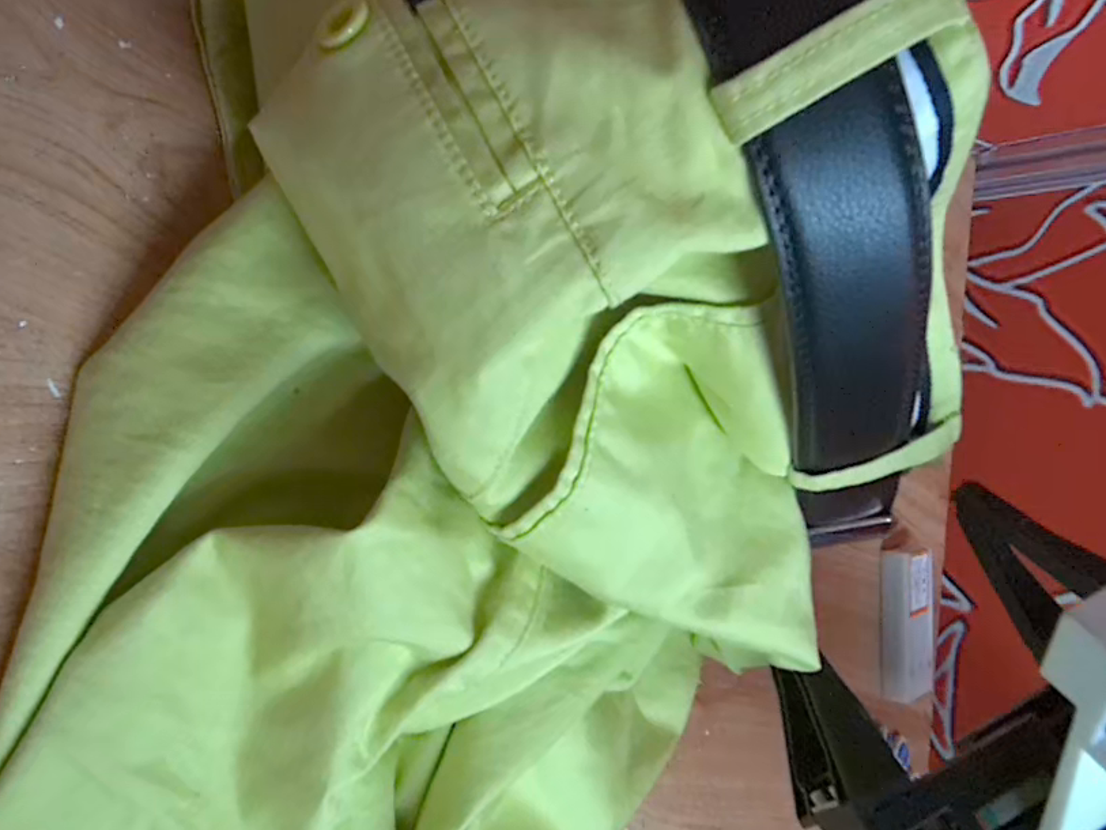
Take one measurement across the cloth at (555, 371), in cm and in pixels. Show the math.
Actual span ≈ 17.4 cm
Endpoints: (171, 272), (787, 432)
Apparent span = sqrt((787 - 171)^2 + (432 - 272)^2) = 636 px
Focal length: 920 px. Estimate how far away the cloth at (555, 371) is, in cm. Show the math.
Distance from the camera = focal length * actual span / apparent span = 920 * 17.4 / 636 = 25.2 cm
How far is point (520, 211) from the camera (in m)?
0.22
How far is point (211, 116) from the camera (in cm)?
28.3
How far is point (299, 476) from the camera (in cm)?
27.2
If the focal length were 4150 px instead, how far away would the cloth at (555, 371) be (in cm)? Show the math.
Distance from the camera = focal length * actual span / apparent span = 4150 * 17.4 / 636 = 113.5 cm
